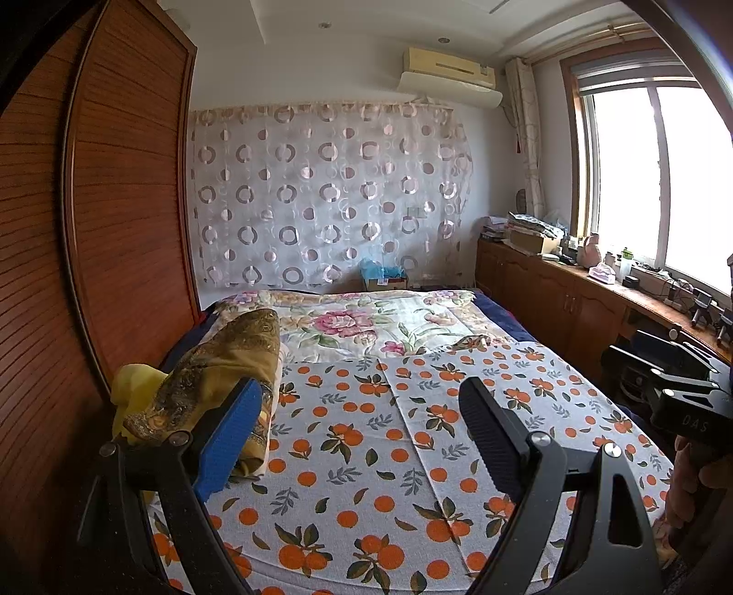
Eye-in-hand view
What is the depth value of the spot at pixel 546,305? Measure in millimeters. Around 1549 mm
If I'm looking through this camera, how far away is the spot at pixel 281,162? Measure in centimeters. Around 182.8 cm
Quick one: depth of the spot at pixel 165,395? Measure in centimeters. Around 32.3 cm
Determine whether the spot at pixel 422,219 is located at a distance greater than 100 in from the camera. Nope
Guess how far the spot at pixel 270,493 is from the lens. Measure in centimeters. Around 24.5 cm
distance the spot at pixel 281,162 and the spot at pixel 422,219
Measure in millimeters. Around 1165 mm
